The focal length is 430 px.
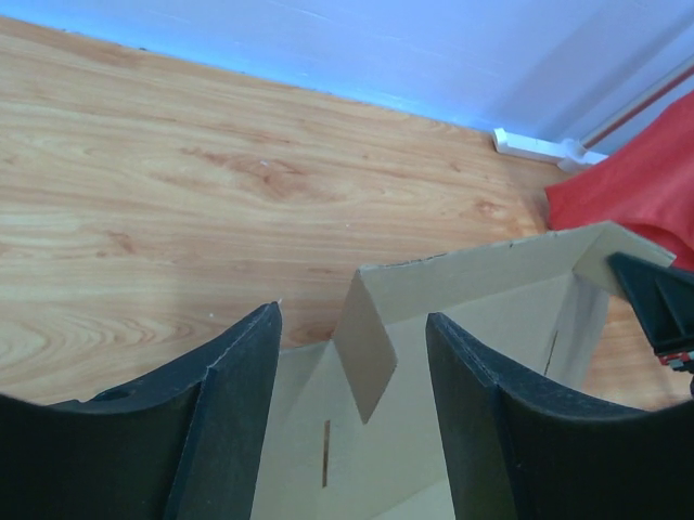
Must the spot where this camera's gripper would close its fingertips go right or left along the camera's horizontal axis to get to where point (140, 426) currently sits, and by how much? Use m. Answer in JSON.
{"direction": "left", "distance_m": 0.027}

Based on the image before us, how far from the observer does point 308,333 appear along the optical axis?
40.0 cm

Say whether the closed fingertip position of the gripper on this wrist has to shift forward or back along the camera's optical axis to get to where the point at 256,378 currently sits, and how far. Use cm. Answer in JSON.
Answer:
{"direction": "back", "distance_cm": 3.3}

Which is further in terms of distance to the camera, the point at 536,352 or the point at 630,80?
the point at 630,80

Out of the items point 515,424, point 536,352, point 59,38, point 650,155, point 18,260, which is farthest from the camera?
point 650,155

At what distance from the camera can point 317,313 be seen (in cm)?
41.3

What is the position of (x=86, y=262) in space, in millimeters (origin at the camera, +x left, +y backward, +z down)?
(219, -343, -1)

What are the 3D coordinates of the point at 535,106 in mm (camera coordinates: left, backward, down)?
(-295, -683, -256)

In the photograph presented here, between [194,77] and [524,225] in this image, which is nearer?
[194,77]

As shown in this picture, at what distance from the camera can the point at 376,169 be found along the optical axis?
54.0 cm

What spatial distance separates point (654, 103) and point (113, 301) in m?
0.783

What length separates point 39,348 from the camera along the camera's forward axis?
304 millimetres

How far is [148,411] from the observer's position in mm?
58

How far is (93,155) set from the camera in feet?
1.266

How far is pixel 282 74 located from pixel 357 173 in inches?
6.47

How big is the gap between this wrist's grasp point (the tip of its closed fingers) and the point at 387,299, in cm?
10.1

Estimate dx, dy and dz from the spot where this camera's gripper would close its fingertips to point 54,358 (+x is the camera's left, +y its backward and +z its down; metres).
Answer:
(0.218, -0.156, 0.050)

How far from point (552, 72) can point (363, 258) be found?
1.408 feet

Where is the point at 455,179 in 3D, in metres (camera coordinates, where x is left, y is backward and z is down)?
(-0.145, -0.602, -0.120)

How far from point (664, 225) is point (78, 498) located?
0.679 meters

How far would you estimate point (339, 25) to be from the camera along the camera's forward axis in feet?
1.637

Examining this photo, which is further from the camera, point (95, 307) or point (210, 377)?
point (95, 307)

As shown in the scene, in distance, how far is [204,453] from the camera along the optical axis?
78 millimetres

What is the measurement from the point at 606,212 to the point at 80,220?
0.605 metres

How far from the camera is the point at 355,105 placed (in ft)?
1.895

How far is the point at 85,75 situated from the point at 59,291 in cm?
23.4

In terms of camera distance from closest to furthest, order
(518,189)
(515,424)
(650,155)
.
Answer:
(515,424), (650,155), (518,189)
